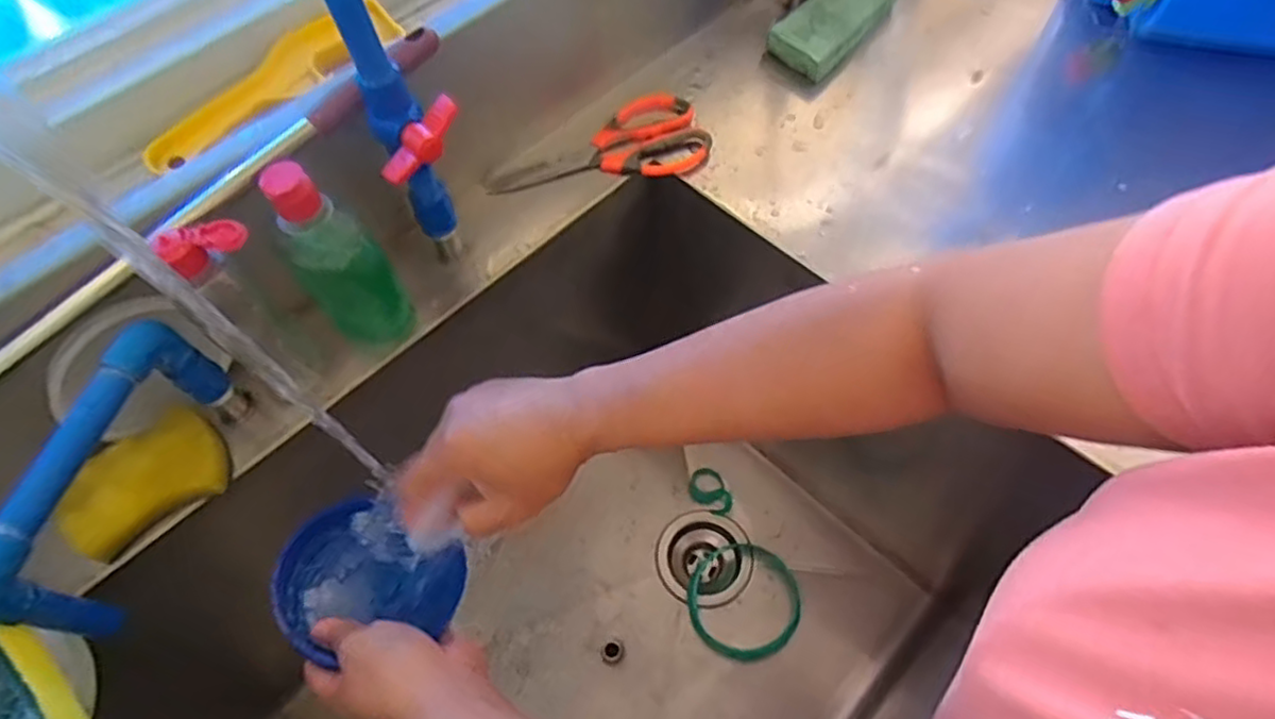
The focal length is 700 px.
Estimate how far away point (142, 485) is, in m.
0.463
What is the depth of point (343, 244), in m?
0.471
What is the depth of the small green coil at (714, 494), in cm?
88.6
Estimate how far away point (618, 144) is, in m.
0.630
